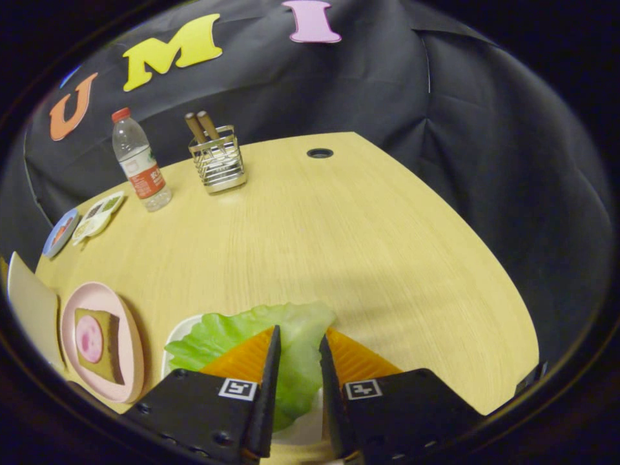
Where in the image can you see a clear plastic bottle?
(139, 161)

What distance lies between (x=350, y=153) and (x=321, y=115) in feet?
1.078

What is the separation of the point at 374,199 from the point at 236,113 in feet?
1.835

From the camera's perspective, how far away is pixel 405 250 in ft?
0.711

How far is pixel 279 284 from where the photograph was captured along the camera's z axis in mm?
201

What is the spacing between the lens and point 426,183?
0.724 meters

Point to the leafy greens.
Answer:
(250, 332)

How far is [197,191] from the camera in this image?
36.3 centimetres

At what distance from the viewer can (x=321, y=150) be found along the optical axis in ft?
1.452

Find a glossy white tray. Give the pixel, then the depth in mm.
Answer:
(177,332), 150 mm

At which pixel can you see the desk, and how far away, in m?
(340, 238), 0.240 m

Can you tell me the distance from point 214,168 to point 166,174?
0.923 ft

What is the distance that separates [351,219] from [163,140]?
2.238ft

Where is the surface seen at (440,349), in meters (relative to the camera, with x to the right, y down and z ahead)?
(0.117, 0.117, 0.126)

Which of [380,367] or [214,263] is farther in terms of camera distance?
[214,263]

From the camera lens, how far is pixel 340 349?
0.104 meters

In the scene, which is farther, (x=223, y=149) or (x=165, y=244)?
(x=223, y=149)

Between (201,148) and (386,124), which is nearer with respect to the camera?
(201,148)

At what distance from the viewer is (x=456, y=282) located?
0.175 meters

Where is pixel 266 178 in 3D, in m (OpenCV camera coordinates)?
(-0.079, -0.114, 0.364)

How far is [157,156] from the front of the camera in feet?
1.737
